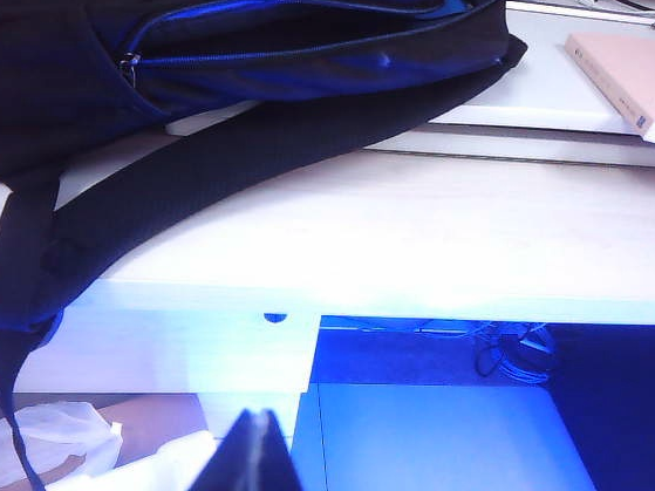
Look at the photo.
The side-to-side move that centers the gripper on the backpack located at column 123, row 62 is 10.4cm to the left.
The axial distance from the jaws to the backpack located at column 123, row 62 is 25.0cm.
